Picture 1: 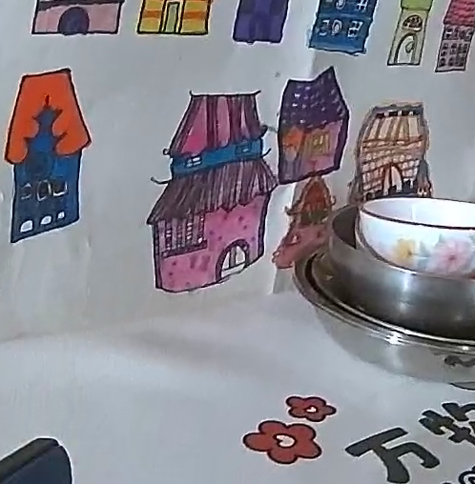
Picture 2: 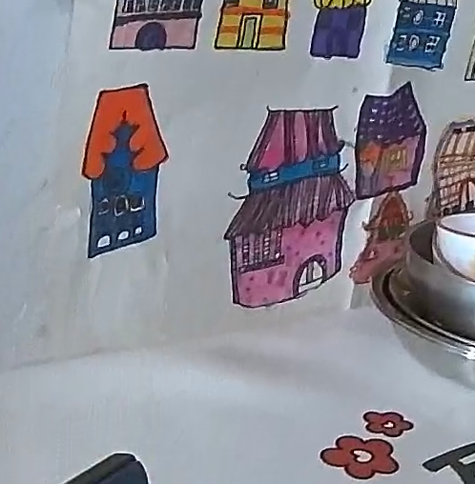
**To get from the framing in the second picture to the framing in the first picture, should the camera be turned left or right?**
right

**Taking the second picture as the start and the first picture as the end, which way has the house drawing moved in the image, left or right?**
left

